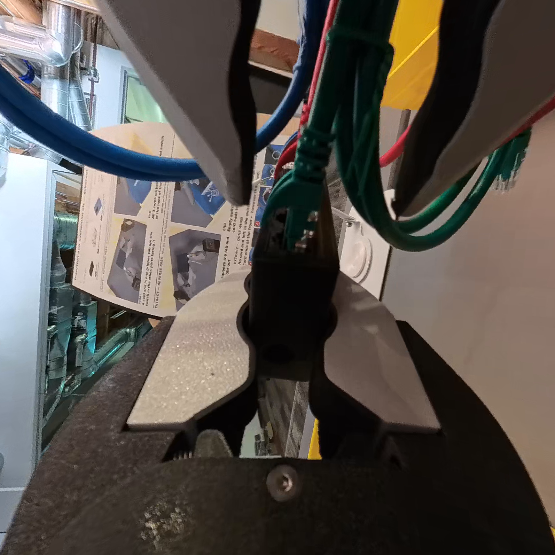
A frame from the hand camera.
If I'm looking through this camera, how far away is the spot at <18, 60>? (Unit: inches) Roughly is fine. roughly 107 in
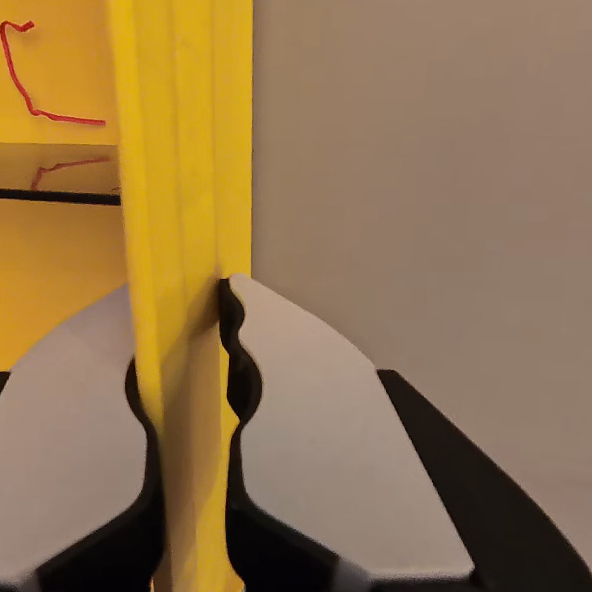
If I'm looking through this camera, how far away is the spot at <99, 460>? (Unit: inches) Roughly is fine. roughly 3 in
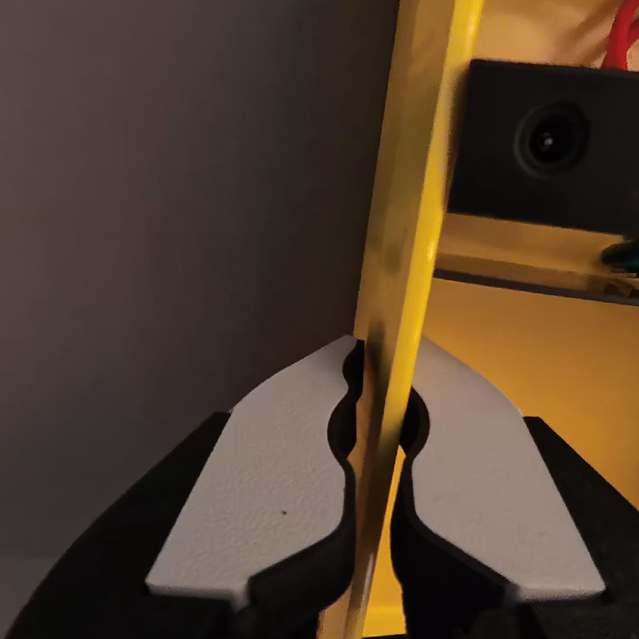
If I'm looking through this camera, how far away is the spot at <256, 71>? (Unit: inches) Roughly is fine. roughly 7 in
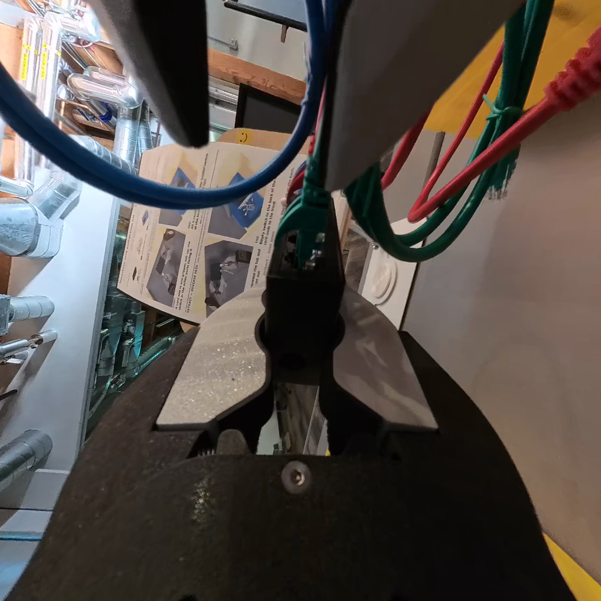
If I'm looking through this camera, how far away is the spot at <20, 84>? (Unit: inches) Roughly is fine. roughly 79 in
